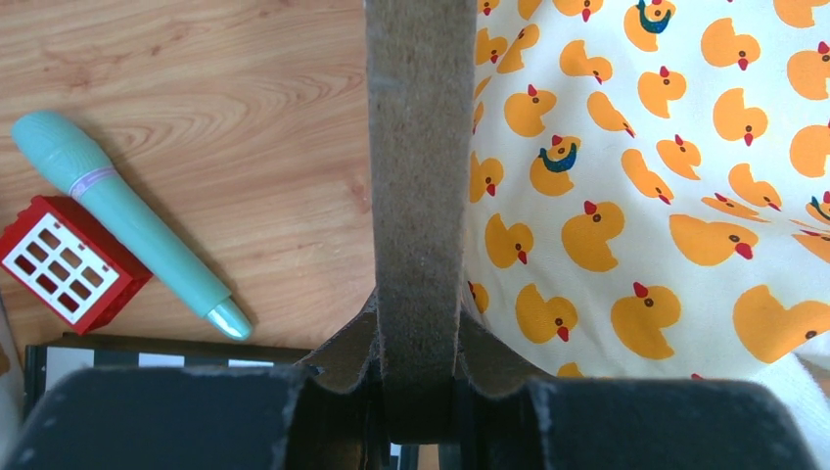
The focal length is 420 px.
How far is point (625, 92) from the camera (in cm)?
23.2
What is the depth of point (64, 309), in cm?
33.4
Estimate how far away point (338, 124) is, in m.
0.363
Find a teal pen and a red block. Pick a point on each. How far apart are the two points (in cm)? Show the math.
Teal pen: at (65, 154), depth ≈ 31.8 cm
Red block: at (65, 257), depth ≈ 33.1 cm
Gap in the image plane ≈ 7.9 cm
Depth gap = 33.1 − 31.8 = 1.3 cm
Distance = √(gap in the image plane² + depth gap²) = √(7.9² + 1.3²) = 8.0 cm
